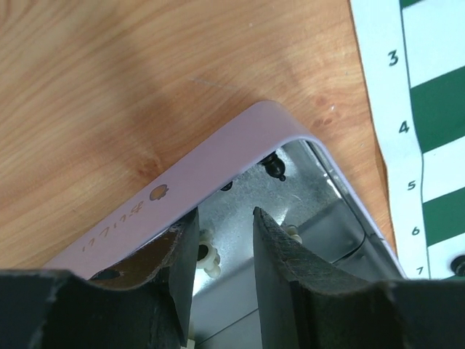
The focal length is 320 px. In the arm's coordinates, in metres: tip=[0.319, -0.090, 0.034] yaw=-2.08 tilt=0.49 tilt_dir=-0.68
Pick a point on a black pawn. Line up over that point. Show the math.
Black pawn: pixel (463, 265)
Spot straight below the gripper: (222, 194)
Error right in the image ≈ 0.164 m
Error up in the image ≈ -0.058 m
Image right, in the arm's axes = (cos(yaw), sin(yaw)) = (cos(-2.08), sin(-2.08)) = (-0.487, -0.873)
Image up, in the arm's axes = (-sin(yaw), cos(yaw)) = (0.873, -0.487)
Move = error right × image right + error up × image up = 0.164 × (-0.487, -0.873) + (-0.058) × (0.873, -0.487) = (-0.131, -0.115) m
Goal = tip + move = (0.319, -0.090) + (-0.131, -0.115) = (0.188, -0.205) m
Length of the move = √((-0.131)² + (-0.115)²) = 0.174 m
Lined up before moving (within 0.02 m)? 0.174 ≥ 0.02, so no
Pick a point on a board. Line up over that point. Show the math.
Board: pixel (446, 47)
Spot straight below the gripper: (222, 194)
Error right in the image ≈ 0.107 m
Error up in the image ≈ 0.076 m
Image right, in the arm's axes = (cos(yaw), sin(yaw)) = (cos(-2.08), sin(-2.08)) = (-0.487, -0.873)
Image up, in the arm's axes = (-sin(yaw), cos(yaw)) = (0.873, -0.487)
Move = error right × image right + error up × image up = 0.107 × (-0.487, -0.873) + 0.076 × (0.873, -0.487) = (0.014, -0.130) m
Goal = tip + move = (0.319, -0.090) + (0.014, -0.130) = (0.333, -0.220) m
Length of the move = √(0.014² + (-0.130)²) = 0.131 m
Lined up before moving (within 0.02 m)? 0.131 ≥ 0.02, so no
